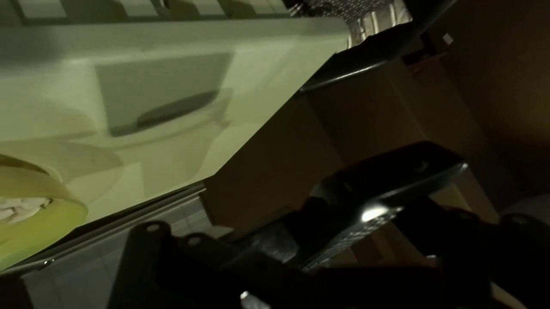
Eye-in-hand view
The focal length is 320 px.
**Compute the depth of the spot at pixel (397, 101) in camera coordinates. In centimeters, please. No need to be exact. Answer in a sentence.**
The distance between the lens and the spot at pixel (397, 101) is 228 centimeters.

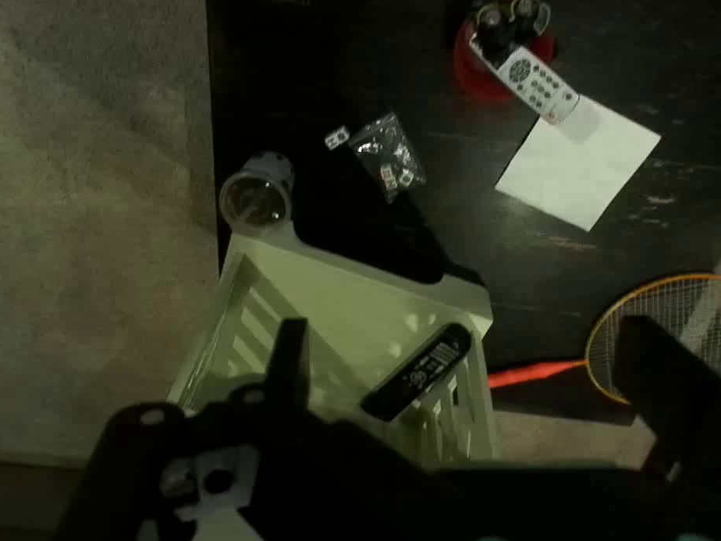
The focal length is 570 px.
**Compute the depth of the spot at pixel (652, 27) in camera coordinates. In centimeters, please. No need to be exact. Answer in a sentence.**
The distance between the lens and the spot at pixel (652, 27) is 71 centimeters.

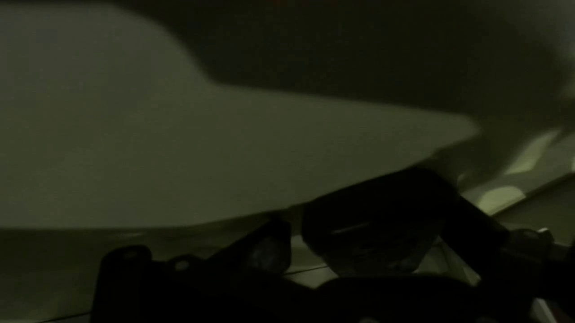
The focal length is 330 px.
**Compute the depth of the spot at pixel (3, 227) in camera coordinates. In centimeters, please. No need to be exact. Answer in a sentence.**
The distance between the lens and the spot at pixel (3, 227) is 8 centimeters.

